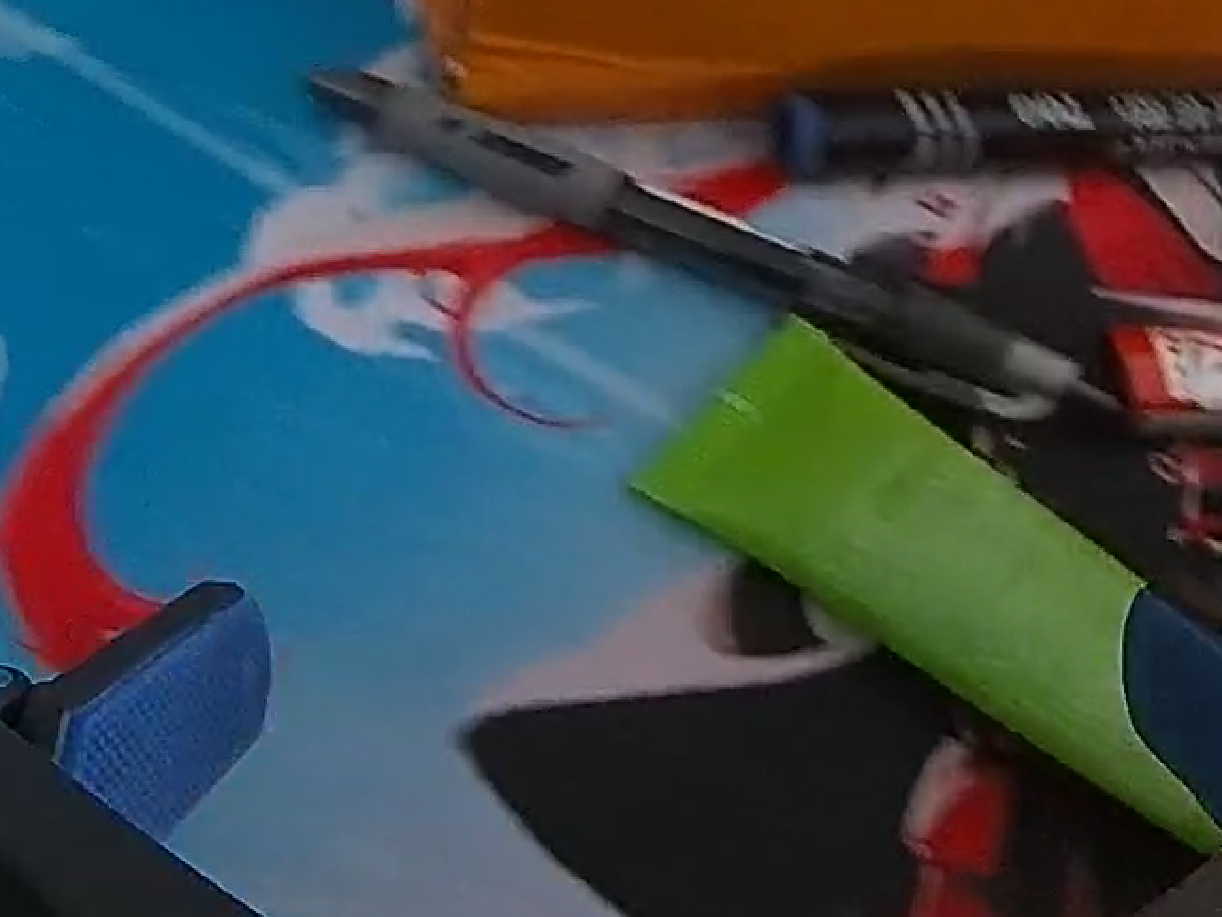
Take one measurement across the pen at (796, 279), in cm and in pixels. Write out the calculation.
Real size ≈ 14.0 cm
Endpoints: (312, 86), (1112, 406)
Size in pixels = √((1112 - 312)² + (406 - 86)²) = 862 px
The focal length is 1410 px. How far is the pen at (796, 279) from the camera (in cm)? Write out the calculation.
Depth = focal length × real size / size in pixels = 1410 × 14.0 / 862 = 22.9 cm
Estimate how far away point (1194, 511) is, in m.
0.210
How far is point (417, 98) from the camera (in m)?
0.222
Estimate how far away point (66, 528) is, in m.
0.171
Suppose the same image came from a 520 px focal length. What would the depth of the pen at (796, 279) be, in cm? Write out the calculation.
Depth = focal length × real size / size in pixels = 520 × 14.0 / 862 = 8.4 cm
